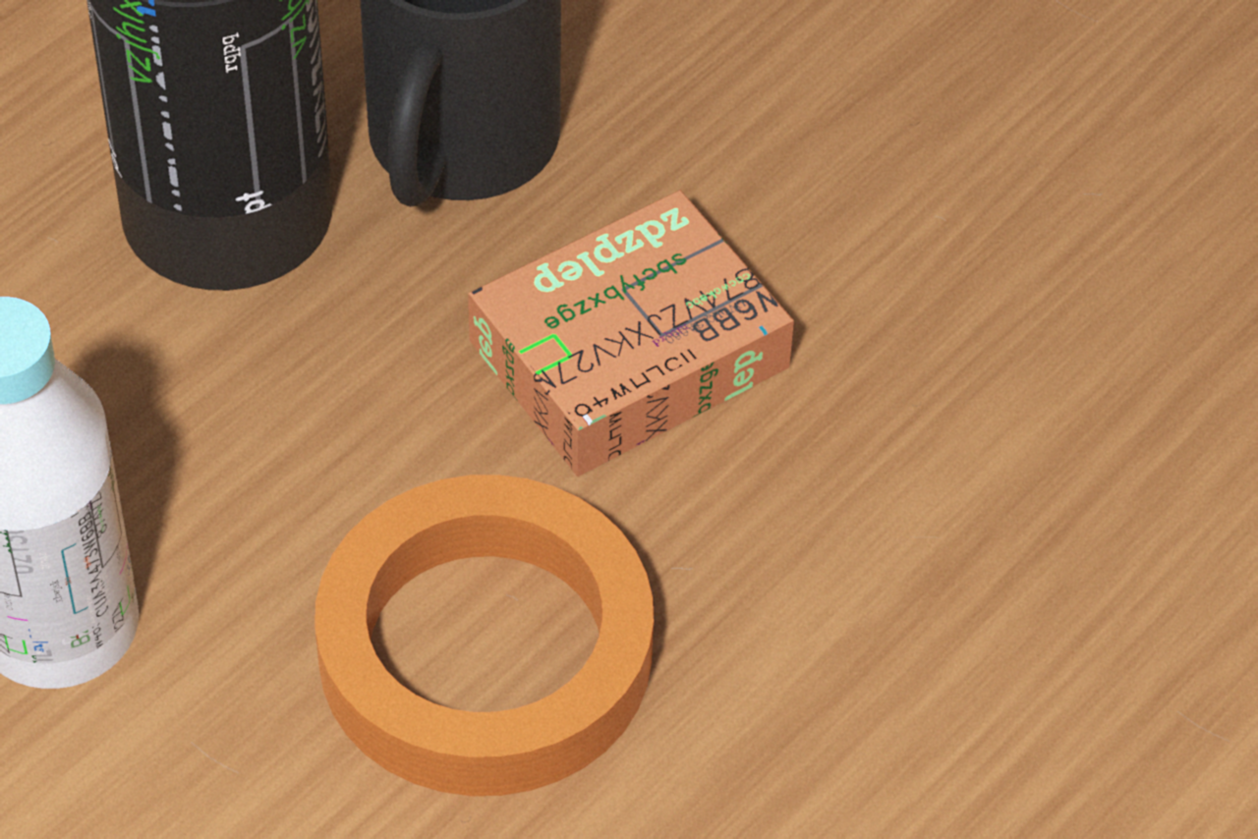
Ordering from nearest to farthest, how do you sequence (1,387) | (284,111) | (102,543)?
(1,387) → (102,543) → (284,111)

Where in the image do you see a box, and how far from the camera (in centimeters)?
(629, 331), 114.5 centimeters

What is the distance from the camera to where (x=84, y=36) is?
125.9 centimetres

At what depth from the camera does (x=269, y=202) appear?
115.8 cm

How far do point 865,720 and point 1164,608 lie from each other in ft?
0.36

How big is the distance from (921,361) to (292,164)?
229 millimetres

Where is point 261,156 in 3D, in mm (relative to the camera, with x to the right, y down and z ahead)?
(-124, -89, 1138)

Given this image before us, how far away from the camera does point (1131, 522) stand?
3.725ft

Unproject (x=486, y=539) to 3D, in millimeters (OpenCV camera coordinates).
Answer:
(-47, 40, 1114)

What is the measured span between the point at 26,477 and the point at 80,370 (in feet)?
0.55

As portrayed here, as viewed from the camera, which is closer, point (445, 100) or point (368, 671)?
point (368, 671)

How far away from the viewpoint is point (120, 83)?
3.663 feet

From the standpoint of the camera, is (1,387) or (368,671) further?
(368,671)

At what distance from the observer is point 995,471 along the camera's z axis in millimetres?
1147

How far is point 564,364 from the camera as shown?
1135mm

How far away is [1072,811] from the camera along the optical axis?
1.07m

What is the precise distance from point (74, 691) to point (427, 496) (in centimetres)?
13.0

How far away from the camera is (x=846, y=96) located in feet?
4.10
